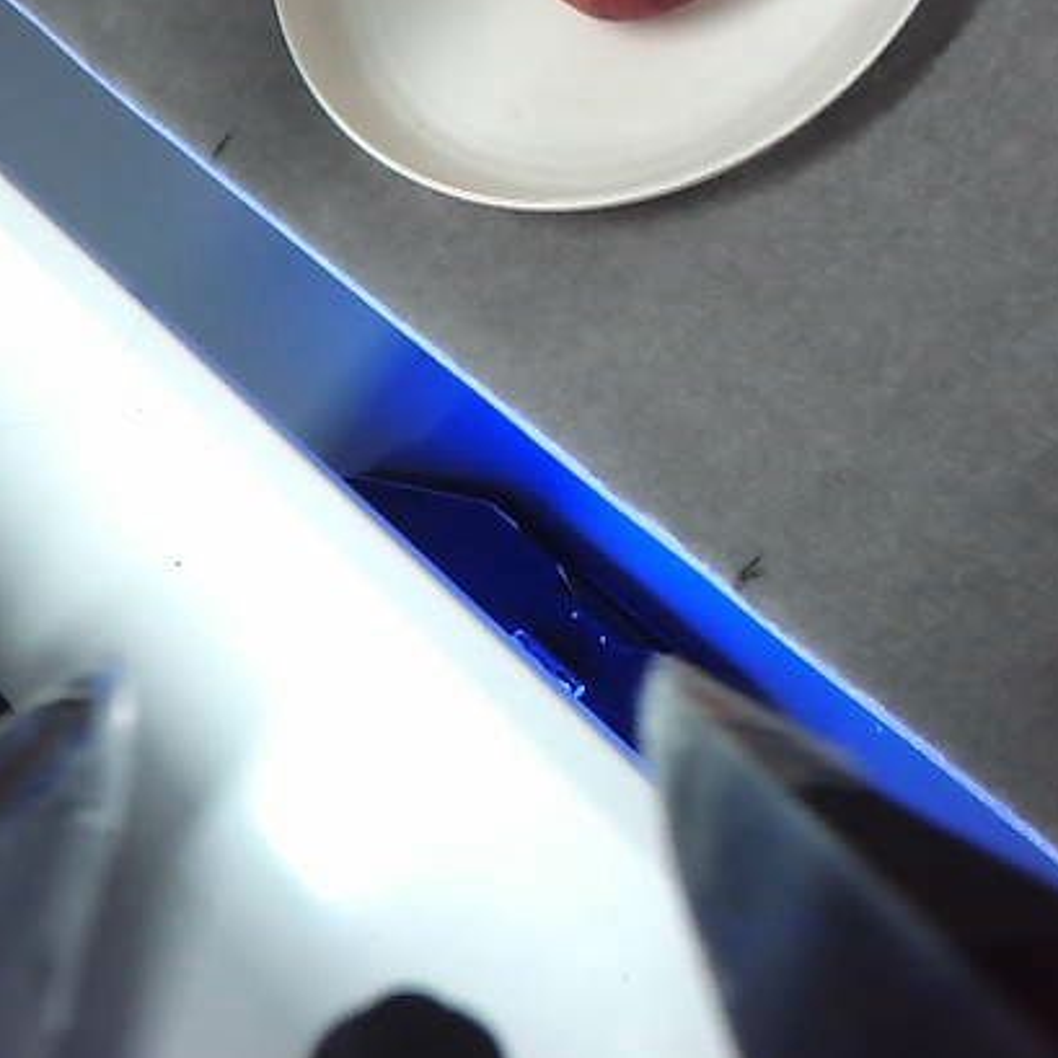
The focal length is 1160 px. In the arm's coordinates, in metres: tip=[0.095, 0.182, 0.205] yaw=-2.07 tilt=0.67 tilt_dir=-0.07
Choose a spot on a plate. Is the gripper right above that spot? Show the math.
Plate: pixel (459, 71)
Going straight down, the gripper lands at: (609, 721)
Gap right in the image ≈ -0.039 m
Gap up in the image ≈ 0.197 m
Image right, in the arm's axes = (cos(yaw), sin(yaw)) = (cos(-2.07), sin(-2.07)) = (-0.479, -0.878)
Image up, in the arm's axes = (-sin(yaw), cos(yaw)) = (0.878, -0.479)
Move = gap right * image right + gap up * image up = -0.039 * (-0.479, -0.878) + 0.197 * (0.878, -0.479) = (0.192, -0.060) m
Goal = tip + move = (0.095, 0.182) + (0.192, -0.060) = (0.287, 0.122) m
Distance to move = sqrt(0.192^2 + (-0.060)^2) = 0.201 m
Lined up (within 0.02 m)? 0.201 >= 0.02, so no
